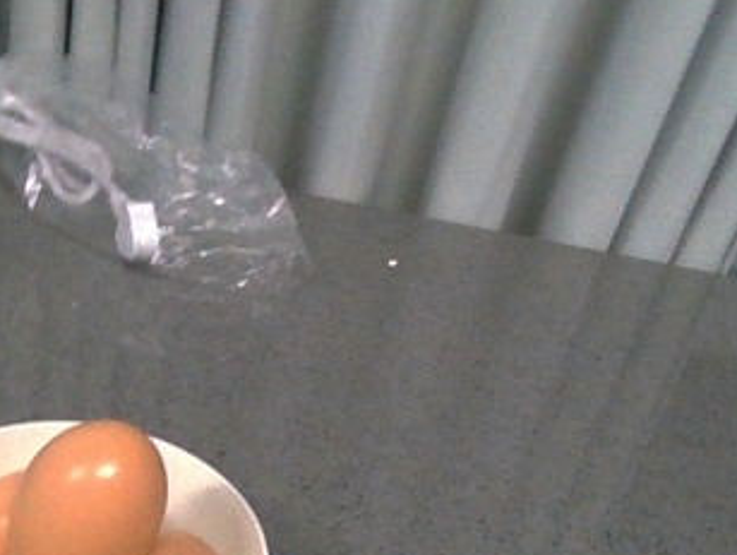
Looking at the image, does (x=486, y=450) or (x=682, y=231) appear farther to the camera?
(x=682, y=231)

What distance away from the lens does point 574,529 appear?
418 millimetres

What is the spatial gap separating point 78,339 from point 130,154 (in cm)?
16.2

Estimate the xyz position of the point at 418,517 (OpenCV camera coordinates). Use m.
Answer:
(0.021, 0.101, 0.398)

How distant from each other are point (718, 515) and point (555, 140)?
1.076 ft

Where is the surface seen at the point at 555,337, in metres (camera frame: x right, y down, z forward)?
(0.111, 0.037, 0.581)

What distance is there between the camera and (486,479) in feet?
1.427

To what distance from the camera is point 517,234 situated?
2.324ft

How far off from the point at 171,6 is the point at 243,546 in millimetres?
418

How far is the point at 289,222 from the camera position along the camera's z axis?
559 mm

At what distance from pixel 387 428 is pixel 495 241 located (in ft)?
0.885

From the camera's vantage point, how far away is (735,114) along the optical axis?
673 mm

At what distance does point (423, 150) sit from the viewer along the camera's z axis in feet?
2.310

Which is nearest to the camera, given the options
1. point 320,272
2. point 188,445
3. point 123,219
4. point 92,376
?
point 188,445

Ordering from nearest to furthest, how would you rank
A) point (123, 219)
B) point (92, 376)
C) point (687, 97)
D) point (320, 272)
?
point (92, 376) → point (123, 219) → point (320, 272) → point (687, 97)

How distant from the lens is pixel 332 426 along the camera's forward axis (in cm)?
44.3

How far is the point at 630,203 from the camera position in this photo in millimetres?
717

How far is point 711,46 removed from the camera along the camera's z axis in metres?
0.655

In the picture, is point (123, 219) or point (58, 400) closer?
point (58, 400)

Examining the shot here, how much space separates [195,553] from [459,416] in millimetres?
213

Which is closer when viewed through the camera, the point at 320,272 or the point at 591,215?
the point at 320,272

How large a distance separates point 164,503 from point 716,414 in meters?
0.371

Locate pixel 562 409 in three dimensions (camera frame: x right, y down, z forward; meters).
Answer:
(0.102, 0.070, 0.508)
